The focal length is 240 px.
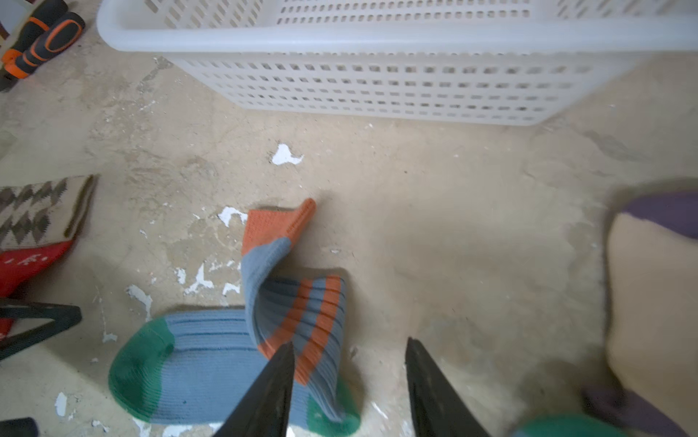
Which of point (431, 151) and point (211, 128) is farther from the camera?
point (211, 128)

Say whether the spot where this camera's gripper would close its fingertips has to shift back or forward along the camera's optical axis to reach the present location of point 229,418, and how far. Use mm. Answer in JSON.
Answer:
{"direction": "back", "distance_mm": 34}

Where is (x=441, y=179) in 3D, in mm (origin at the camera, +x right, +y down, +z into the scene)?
(77, -29, 198)

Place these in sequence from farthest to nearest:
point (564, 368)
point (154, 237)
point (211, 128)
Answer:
point (211, 128) > point (154, 237) > point (564, 368)

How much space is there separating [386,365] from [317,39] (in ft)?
0.615

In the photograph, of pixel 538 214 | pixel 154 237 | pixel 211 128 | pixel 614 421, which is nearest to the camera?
pixel 614 421

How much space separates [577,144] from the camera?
18.7cm

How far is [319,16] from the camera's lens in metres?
0.268

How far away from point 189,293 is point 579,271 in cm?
29.8

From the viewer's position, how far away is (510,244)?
0.176 meters

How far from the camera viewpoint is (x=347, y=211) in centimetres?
20.6

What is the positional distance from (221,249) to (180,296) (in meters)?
0.051

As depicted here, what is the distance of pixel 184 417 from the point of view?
17.8 cm

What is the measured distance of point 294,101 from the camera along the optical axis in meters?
0.211

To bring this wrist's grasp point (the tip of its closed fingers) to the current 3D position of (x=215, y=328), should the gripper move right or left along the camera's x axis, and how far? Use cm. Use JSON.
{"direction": "left", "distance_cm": 10.3}

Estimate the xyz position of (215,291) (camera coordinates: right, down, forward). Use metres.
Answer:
(-0.112, 0.058, 0.208)

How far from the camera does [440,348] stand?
16.6cm

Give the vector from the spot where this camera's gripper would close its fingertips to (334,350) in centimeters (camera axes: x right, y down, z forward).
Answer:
(-0.8, 2.3, 5.2)

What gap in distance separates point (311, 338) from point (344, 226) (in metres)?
0.085

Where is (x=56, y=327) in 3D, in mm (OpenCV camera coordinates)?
(-238, 84, 199)

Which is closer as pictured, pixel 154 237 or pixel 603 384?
pixel 603 384

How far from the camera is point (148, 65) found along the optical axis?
309mm

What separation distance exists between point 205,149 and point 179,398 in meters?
0.206

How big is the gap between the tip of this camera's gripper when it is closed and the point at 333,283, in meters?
0.085

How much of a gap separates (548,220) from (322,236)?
16.8cm

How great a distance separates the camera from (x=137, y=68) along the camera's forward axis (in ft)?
1.022

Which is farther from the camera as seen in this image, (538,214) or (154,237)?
(154,237)
